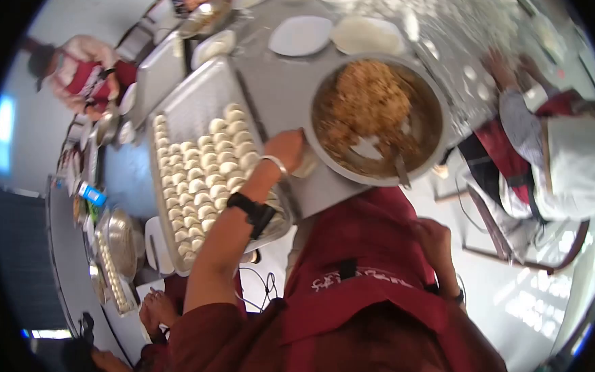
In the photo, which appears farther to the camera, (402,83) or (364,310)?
(402,83)

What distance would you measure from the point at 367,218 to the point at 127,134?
3.224ft

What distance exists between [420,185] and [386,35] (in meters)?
0.796

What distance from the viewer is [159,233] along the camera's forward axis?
21.55 inches

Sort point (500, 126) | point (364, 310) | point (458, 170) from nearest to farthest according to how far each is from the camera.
point (364, 310), point (500, 126), point (458, 170)

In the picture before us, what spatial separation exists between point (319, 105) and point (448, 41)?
0.500 metres

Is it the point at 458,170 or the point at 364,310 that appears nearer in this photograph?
the point at 364,310

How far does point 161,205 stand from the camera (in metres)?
0.546

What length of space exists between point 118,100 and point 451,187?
1895 millimetres

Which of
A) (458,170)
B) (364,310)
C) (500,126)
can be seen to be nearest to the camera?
(364,310)

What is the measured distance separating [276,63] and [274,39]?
0.099 meters

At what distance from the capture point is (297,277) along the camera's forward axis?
459mm

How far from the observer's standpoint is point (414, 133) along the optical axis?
15.50 inches

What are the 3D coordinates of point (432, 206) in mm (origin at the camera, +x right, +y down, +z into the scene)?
(703, 108, 929)

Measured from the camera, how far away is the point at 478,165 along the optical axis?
45.4 cm

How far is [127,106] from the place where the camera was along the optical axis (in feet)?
2.404

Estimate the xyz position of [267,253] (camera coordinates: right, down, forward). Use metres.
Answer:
(-0.175, 0.388, 1.162)

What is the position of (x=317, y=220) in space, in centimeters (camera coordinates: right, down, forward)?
(5.2, 8.7, 53.3)

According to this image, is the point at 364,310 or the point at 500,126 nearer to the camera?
the point at 364,310

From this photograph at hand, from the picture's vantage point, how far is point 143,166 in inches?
27.15

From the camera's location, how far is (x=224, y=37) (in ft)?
1.919

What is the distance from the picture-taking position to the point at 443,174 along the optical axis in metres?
0.859

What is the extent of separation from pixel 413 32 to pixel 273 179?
1.659 ft
